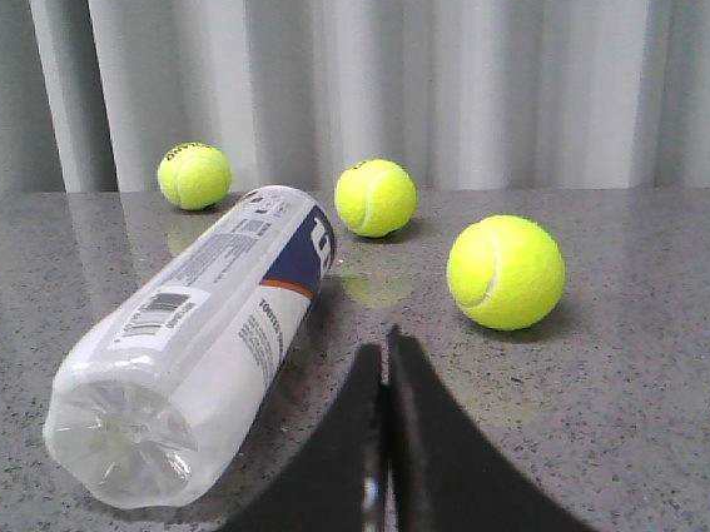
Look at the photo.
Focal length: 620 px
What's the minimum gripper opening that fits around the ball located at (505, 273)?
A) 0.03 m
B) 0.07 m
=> B
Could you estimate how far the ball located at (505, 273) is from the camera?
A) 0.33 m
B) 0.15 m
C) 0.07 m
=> A
